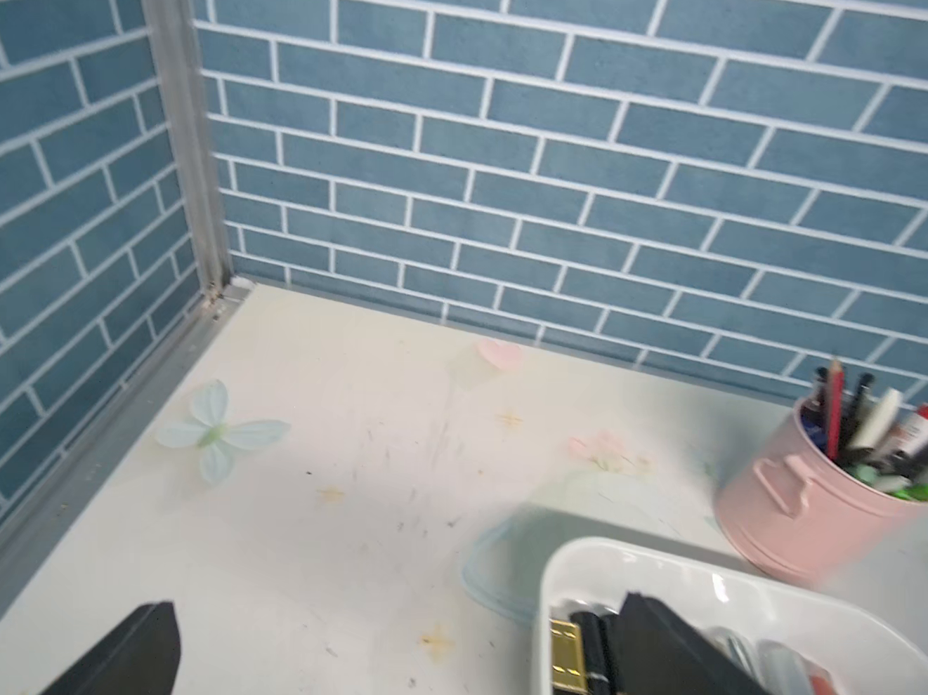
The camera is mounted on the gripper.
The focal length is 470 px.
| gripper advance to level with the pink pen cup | 19.4 cm |
